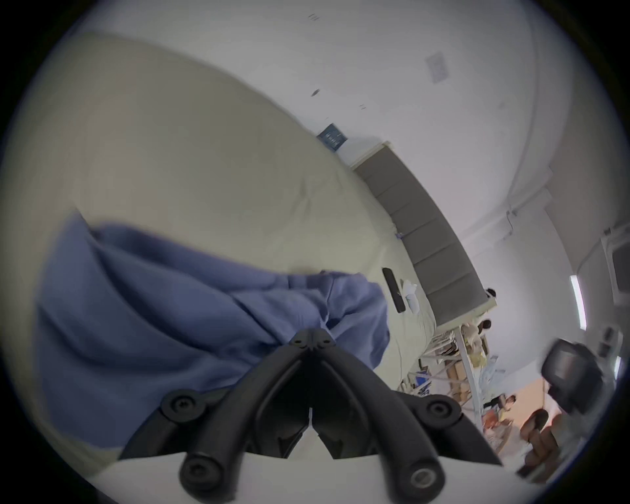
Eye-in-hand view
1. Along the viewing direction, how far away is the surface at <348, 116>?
93.1cm
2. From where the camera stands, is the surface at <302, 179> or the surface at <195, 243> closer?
the surface at <195, 243>
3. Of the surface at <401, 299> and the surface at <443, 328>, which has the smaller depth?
the surface at <401, 299>
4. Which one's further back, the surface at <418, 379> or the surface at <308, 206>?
the surface at <418, 379>
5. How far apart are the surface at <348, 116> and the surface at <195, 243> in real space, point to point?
117.7cm
